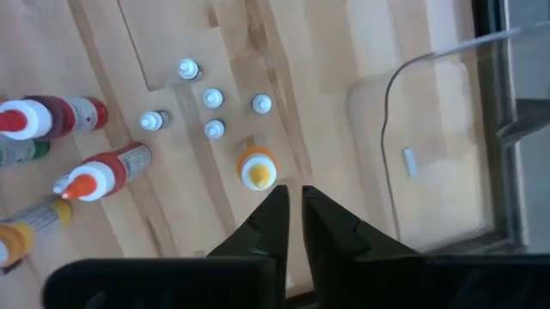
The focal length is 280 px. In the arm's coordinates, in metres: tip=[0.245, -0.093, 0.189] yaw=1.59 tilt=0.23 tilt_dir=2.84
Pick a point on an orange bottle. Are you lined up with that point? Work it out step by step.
Orange bottle: pixel (255, 167)
Spot straight below the gripper: (269, 144)
Gap right in the picture ≈ -0.016 m
Gap up in the picture ≈ -0.007 m
Picture right, in the arm's axes = (cos(yaw), sin(yaw)) = (cos(1.59), sin(1.59)) = (-0.019, 1.000)
Picture up, in the arm's axes = (-sin(yaw), cos(yaw)) = (-1.000, -0.019)
Move = gap right × picture right + gap up × picture up = -0.016 × (-0.019, 1.000) + (-0.007) × (-1.000, -0.019) = (0.007, -0.016) m
New position = tip + move = (0.245, -0.093) + (0.007, -0.016) = (0.252, -0.109) m
Distance to move = √(0.007² + (-0.016)²) = 0.017 m
Lined up (within 0.02 m)? 0.017 < 0.02, so yes
